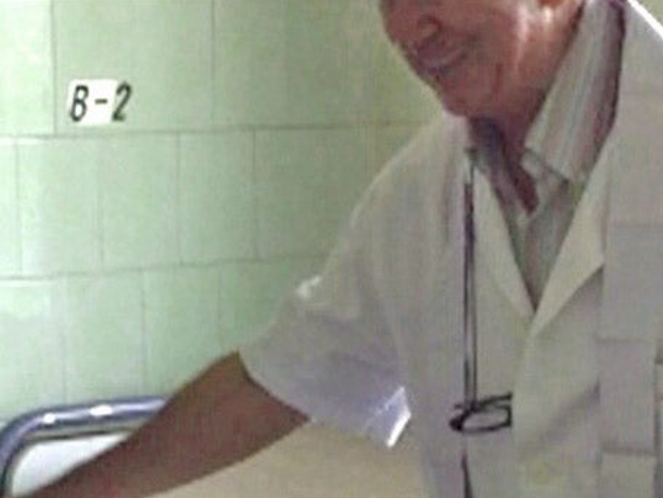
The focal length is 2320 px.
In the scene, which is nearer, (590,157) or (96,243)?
(590,157)

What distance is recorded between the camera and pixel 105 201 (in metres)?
4.02

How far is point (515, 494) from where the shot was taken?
2.11 metres

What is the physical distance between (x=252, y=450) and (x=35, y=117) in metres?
1.56

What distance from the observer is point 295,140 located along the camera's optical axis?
431cm

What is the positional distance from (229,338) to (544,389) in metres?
2.20

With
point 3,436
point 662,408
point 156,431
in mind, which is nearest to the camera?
point 662,408

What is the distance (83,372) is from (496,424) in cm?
199

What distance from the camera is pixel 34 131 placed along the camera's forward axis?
392 centimetres

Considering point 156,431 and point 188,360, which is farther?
point 188,360

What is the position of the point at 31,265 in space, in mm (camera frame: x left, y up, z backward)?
(511, -28, -3930)

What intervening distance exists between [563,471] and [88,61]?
2088 mm

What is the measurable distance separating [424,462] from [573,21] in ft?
1.49

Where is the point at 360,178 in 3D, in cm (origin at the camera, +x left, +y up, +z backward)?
(-6, 13, -444)

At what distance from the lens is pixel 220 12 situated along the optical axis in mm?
4169

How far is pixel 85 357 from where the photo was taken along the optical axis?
13.1 feet

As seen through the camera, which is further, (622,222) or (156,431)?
(156,431)

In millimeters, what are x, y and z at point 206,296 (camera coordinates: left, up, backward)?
(227, -86, -4194)

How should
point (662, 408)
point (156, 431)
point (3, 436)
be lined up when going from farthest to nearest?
point (3, 436), point (156, 431), point (662, 408)

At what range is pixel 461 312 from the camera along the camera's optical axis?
7.16 feet

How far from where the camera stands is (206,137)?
4.16m

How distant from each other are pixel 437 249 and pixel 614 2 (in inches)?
11.6

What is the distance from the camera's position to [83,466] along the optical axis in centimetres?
246
